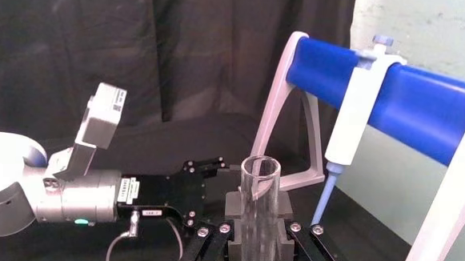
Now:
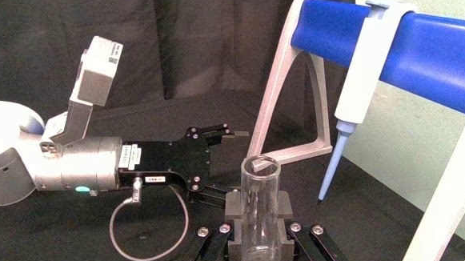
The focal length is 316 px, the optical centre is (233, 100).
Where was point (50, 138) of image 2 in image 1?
[53, 175]
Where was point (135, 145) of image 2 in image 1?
[134, 178]
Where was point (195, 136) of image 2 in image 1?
[192, 170]
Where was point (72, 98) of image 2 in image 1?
[77, 141]
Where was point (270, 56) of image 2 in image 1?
[267, 81]
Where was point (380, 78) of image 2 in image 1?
[368, 123]
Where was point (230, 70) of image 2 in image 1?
[227, 93]
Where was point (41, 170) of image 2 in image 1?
[42, 204]
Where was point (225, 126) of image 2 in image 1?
[220, 159]
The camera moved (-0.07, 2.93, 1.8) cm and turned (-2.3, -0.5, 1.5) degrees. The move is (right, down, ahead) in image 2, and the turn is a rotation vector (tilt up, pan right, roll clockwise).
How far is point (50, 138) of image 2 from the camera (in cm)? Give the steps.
Match in image 1: (53, 175)
Lens distortion: small
Without the rotation = (53, 175) rotated by (2.3, 0.5, -1.5) degrees = (60, 166)
Shift in y = 166 - 138 = 28 px
Pixels from centre = 166 - 100 = 66 px
Depth = (focal length × move down - pixels from centre × move ahead) / shift = (316 × 2.93 - 66 × 1.8) / 28 = (925.88 - 118.8) / 28 = 807.08 / 28 = 28.8 cm
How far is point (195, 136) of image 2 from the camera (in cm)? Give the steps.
Match in image 1: (192, 170)
Lens distortion: small
Without the rotation = (192, 170) rotated by (2.3, 0.5, -1.5) degrees = (197, 158)
Shift in y = 158 - 136 = 22 px
Pixels from centre = 158 - 100 = 58 px
Depth = (focal length × move down - pixels from centre × move ahead) / shift = (316 × 2.93 - 58 × 1.8) / 22 = (925.88 - 104.4) / 22 = 821.48 / 22 = 37.3 cm
